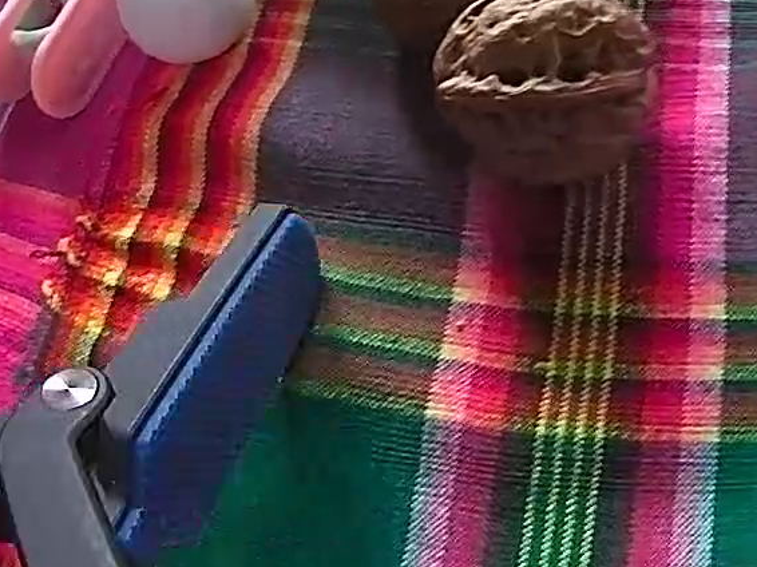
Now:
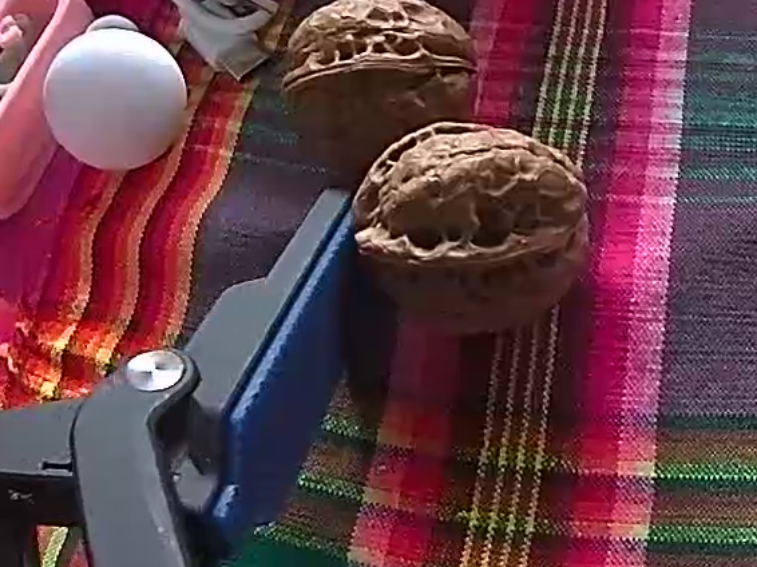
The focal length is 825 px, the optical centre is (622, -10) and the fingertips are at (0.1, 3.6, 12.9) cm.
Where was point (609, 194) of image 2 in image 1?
[666, 63]
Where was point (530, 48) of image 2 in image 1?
out of view
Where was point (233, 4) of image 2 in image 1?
out of view
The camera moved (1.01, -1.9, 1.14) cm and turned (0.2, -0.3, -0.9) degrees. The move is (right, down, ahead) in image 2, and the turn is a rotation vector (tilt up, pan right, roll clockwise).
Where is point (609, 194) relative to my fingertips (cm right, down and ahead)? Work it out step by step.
Match in image 1: (666, 63)
Lens distortion: small
With the camera's turn undone = (666, 63) rotated by (-0.2, 0.3, 0.9) degrees = (669, 67)
Shift in y = 67 − 194 = -127 px
Pixels from centre = 67 − (-10) = 77 px
Depth = (focal length × move down − pixels from centre × move ahead) ÷ shift = (825 × (-1.9) − 77 × 1.14) ÷ (-127) = (-1567.5 − 87.78) ÷ (-127) = -1655.28 ÷ (-127) = 13.0 cm
Right of the camera = (x − centre x) × depth ÷ focal length = (609 − 622) × 13.0 ÷ 825 = -0.2 cm
Down from the camera = (y − centre y) × depth ÷ focal length = (194 − (-10)) × 13.0 ÷ 825 = 3.2 cm
Offset = (right, down, depth) − fingertips = (-0.2, 3.2, 13.0) − (0.1, 3.6, 12.9) = (-0.3, -0.4, 0.1) cm
Would the fingertips close on that exact spot? yes
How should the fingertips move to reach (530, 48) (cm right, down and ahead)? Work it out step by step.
Match in image 1: out of view, so can't triangulate
Depth ≈ 14.3 cm
Right of the camera = (x − centre x) × depth ÷ focal length = (530 − 622) × 14.3 ÷ 825 = -1.6 cm
Down from the camera = (y − centre y) × depth ÷ focal length = (48 − (-10)) × 14.3 ÷ 825 = 1.0 cm
Offset = (right, down, depth) − fingertips = (-1.6, 1.0, 14.3) − (0.1, 3.6, 12.9) = (-1.7, -2.6, 1.4) cm
Would the fingertips close on that exact spot? no
